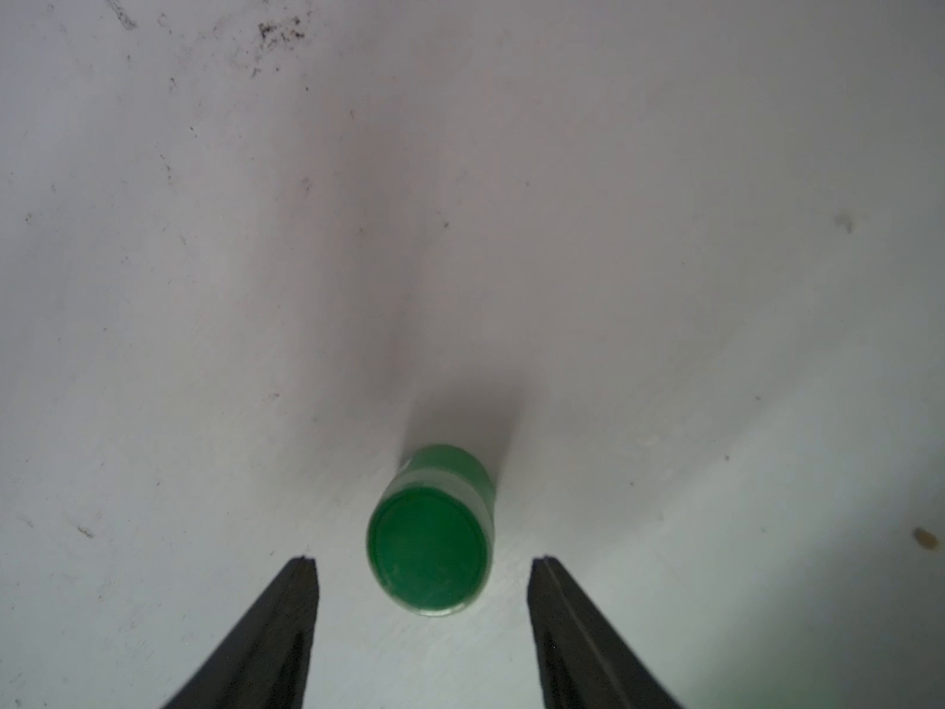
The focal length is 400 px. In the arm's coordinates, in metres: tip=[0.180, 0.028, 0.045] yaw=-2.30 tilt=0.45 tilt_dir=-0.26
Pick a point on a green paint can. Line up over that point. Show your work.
Green paint can: pixel (427, 539)
Where the gripper would land: (427, 560)
Error right in the image ≈ 0.000 m
Error up in the image ≈ 0.006 m
Image right, in the arm's axes = (cos(yaw), sin(yaw)) = (cos(-2.30), sin(-2.30)) = (-0.666, -0.746)
Image up, in the arm's axes = (-sin(yaw), cos(yaw)) = (0.746, -0.666)
Move = error right · image right + error up · image up = 0.000 · (-0.666, -0.746) + 0.006 · (0.746, -0.666) = (0.004, -0.004) m
Goal = tip + move = (0.180, 0.028) + (0.004, -0.004) = (0.184, 0.024) m
Distance to move = √(0.004² + (-0.004)²) = 0.006 m
Lined up already (within 0.02 m)? 0.006 < 0.02, so yes
